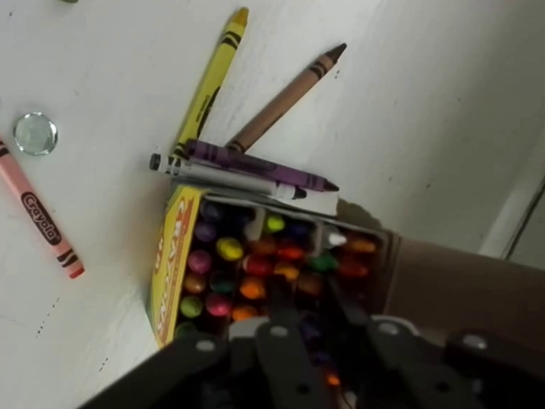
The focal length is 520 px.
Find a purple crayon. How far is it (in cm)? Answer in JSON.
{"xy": [205, 152], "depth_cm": 25.4}
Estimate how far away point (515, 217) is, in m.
0.321
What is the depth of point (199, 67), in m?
0.259
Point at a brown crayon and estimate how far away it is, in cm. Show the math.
Position in the image: (303, 83)
Edge pixels: (233, 150), (344, 43)
Size in pixels = √((344 − 233)² + (150 − 43)²) = 154 px
Actual size ≈ 8.1 cm
Depth = focal length × actual size ÷ size in pixels = 520 × 8.1 ÷ 154 = 27.4 cm
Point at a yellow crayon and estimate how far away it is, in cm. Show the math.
Position in the image: (212, 81)
Edge pixels: (179, 156), (244, 8)
Size in pixels = √((244 − 179)² + (156 − 8)²) = 162 px
Actual size ≈ 7.9 cm
Depth = focal length × actual size ÷ size in pixels = 520 × 7.9 ÷ 162 = 25.4 cm
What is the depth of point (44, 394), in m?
0.274
